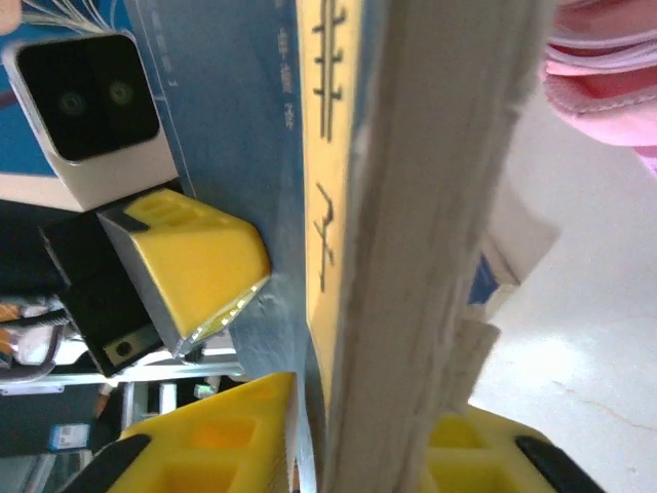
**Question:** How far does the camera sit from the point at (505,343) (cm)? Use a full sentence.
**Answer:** From where the picture was taken, the point at (505,343) is about 33.8 centimetres away.

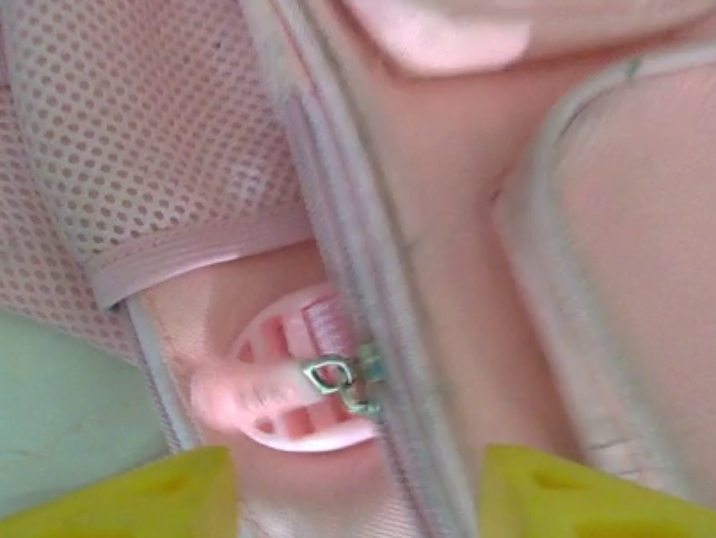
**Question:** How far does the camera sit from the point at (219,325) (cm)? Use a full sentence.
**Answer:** From where the picture was taken, the point at (219,325) is about 15.1 centimetres away.

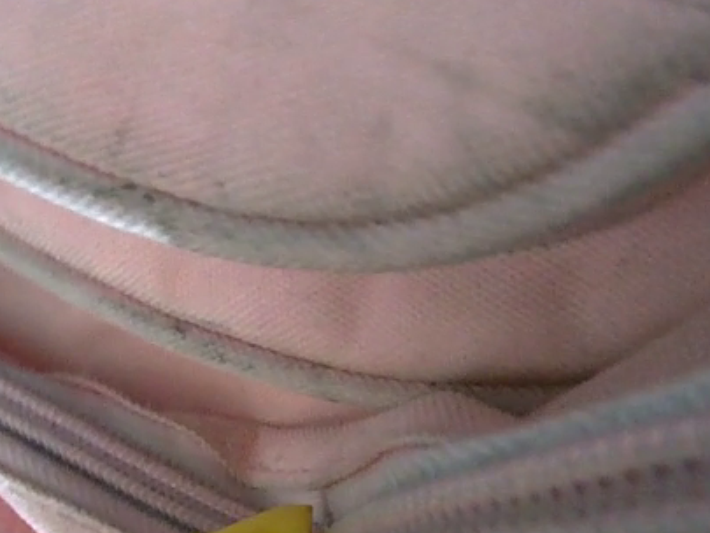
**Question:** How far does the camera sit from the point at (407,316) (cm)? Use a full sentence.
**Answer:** From where the picture was taken, the point at (407,316) is about 9.8 centimetres away.

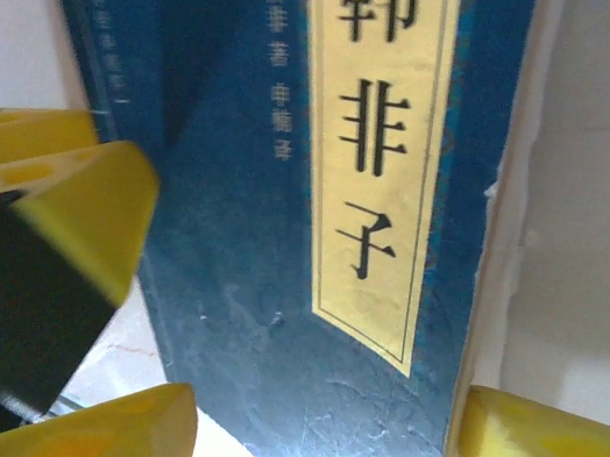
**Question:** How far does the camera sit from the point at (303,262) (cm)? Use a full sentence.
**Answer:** From where the picture was taken, the point at (303,262) is about 10.6 centimetres away.

